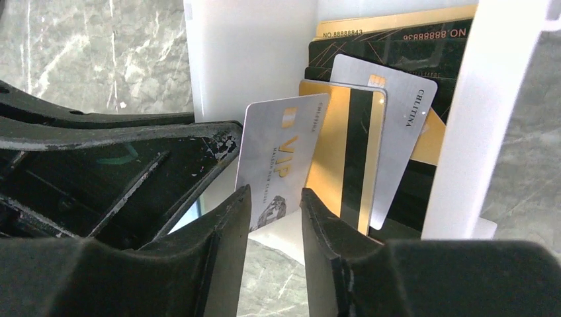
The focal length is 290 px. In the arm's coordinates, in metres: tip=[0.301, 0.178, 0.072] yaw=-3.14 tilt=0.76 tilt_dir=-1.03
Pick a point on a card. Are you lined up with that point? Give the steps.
Card: pixel (283, 123)
Going straight down, the gripper lands at: (290, 182)
Error right in the image ≈ 0.004 m
Error up in the image ≈ 0.036 m
Image right, in the arm's axes = (cos(yaw), sin(yaw)) = (cos(-3.14), sin(-3.14)) = (-1.000, -0.002)
Image up, in the arm's axes = (-sin(yaw), cos(yaw)) = (0.002, -1.000)
Move = error right · image right + error up · image up = 0.004 · (-1.000, -0.002) + 0.036 · (0.002, -1.000) = (-0.004, -0.036) m
New position = tip + move = (0.301, 0.178) + (-0.004, -0.036) = (0.297, 0.142) m
Length of the move = √((-0.004)² + (-0.036)²) = 0.036 m
Lined up (within 0.02 m)? 0.036 ≥ 0.02, so no
